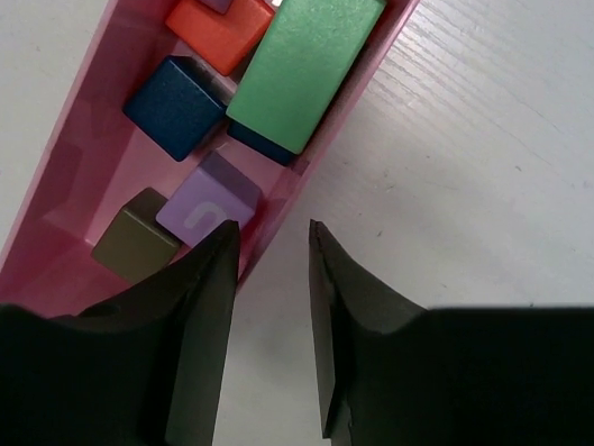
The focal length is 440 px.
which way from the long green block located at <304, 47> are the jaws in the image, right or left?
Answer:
left
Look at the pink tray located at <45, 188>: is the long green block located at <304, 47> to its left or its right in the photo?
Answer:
right
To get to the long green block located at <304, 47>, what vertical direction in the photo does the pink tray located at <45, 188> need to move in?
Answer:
up
